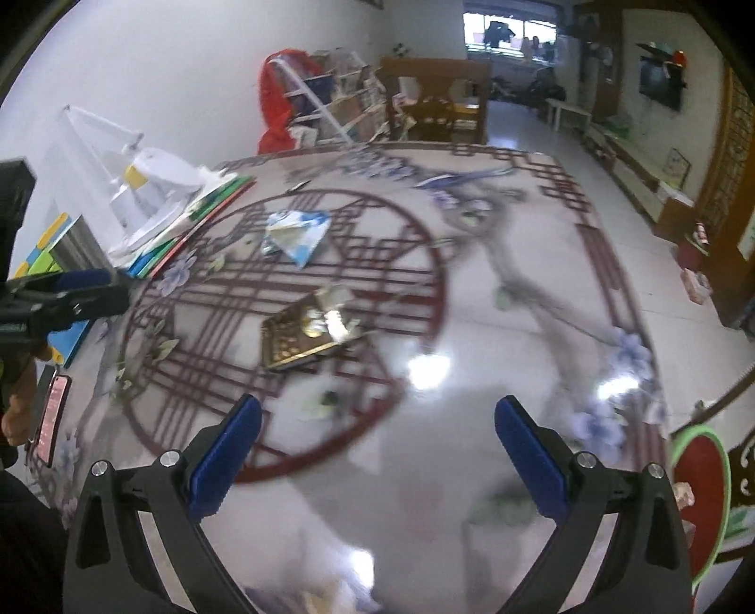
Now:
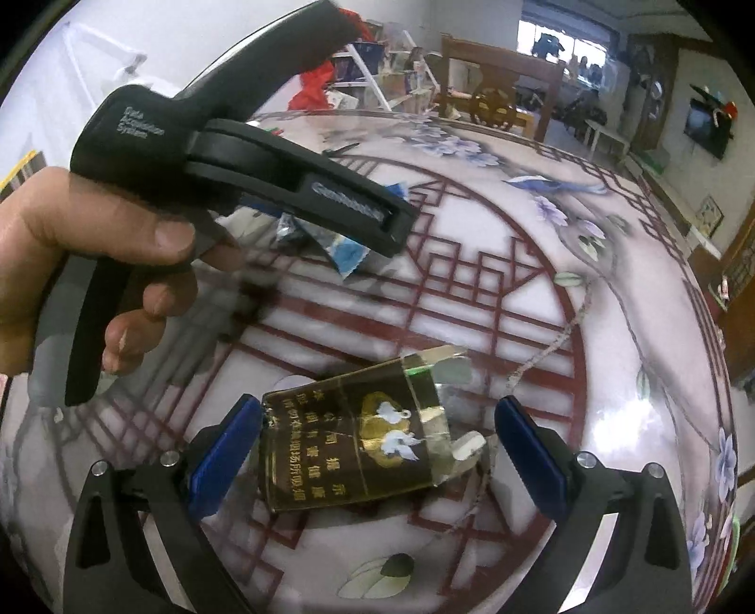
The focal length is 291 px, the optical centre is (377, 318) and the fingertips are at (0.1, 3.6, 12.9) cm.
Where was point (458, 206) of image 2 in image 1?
[373, 213]
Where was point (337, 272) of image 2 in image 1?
[296, 266]
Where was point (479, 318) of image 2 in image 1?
[374, 274]
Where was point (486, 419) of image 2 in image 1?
[375, 322]
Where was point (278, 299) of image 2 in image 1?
[267, 285]
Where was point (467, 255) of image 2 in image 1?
[372, 242]
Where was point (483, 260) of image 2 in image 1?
[382, 244]
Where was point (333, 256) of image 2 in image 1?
[294, 258]
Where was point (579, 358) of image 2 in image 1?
[440, 286]
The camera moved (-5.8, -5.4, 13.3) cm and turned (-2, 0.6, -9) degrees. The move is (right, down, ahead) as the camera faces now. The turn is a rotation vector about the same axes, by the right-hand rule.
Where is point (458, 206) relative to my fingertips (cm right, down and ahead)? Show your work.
Same point in image 1: (373, 213)
Lens distortion: too large to triangulate
Depth ≈ 23.2 cm
Right of the camera ≈ 7.0 cm
Down from the camera ≈ -9.7 cm
Offset = (right, down, depth) − fingertips = (7.0, -9.7, 23.2) − (0.1, 3.6, 12.9) = (6.9, -13.3, 10.3) cm
Between the fingers? no
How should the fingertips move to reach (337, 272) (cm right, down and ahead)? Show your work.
Same point in image 1: (296, 266)
Lens distortion: too large to triangulate
Depth ≈ 18.4 cm
Right of the camera = (x − centre x) × depth ÷ focal length = (337 − 377) × 18.4 ÷ 291 = -2.5 cm
Down from the camera = (y − centre y) × depth ÷ focal length = (272 − 318) × 18.4 ÷ 291 = -2.9 cm
Offset = (right, down, depth) − fingertips = (-2.5, -2.9, 18.4) − (0.1, 3.6, 12.9) = (-2.6, -6.5, 5.5) cm
Between the fingers? no
